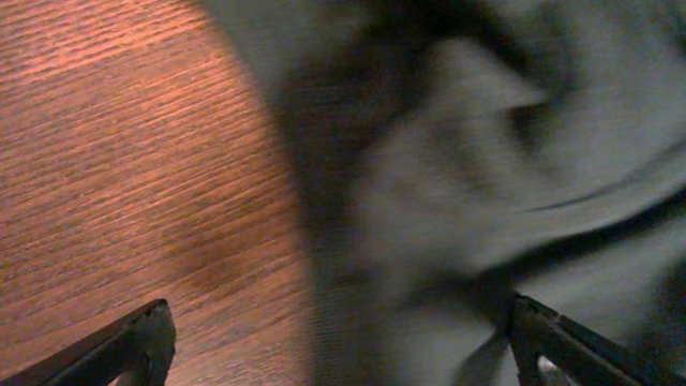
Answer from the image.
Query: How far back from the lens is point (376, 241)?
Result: 11.5 cm.
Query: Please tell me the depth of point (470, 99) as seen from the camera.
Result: 11.8 cm.
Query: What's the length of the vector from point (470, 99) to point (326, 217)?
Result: 6.3 cm.
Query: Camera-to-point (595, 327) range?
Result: 12.0 cm.
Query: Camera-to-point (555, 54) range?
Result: 12.0 cm.
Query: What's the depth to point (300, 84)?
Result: 11.5 cm.
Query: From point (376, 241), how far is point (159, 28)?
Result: 9.9 cm.
